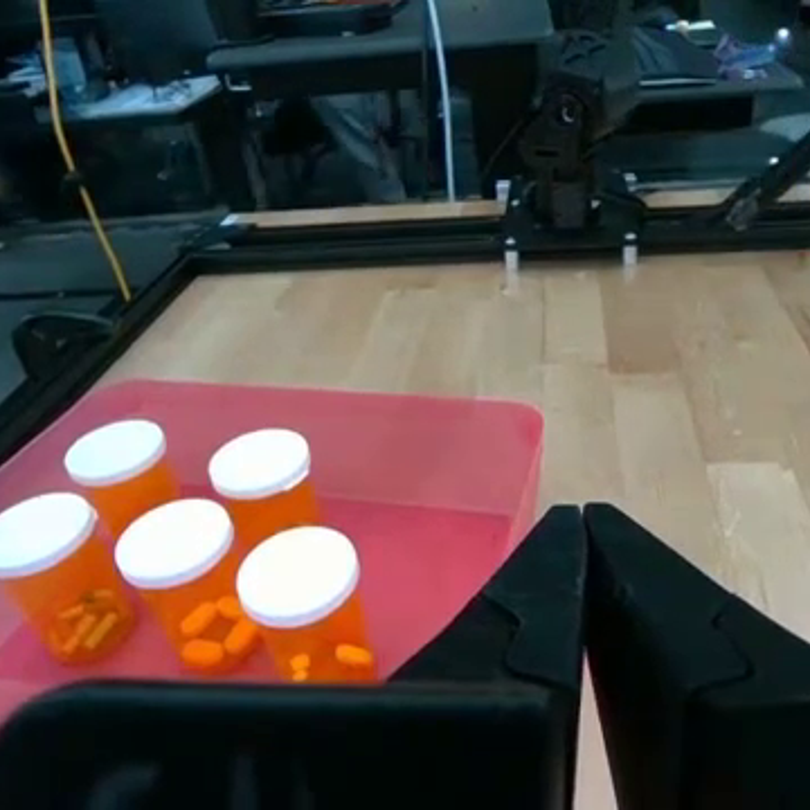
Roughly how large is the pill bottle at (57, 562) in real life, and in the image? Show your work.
Physical size ≈ 7.8 cm
Endpoints: (11, 506), (121, 641)
Size in the image = √((121 − 11)² + (641 − 506)²) = 174 px
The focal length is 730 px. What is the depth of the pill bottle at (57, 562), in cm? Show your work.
Distance from the camera = focal length × physical size ÷ size in the image = 730 × 7.8 ÷ 174 = 32.7 cm
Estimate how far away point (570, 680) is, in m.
0.060
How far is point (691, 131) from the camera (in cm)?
96.5
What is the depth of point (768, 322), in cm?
54.7
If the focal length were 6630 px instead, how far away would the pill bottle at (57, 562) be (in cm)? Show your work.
Distance from the camera = focal length × physical size ÷ size in the image = 6630 × 7.8 ÷ 174 = 297.2 cm
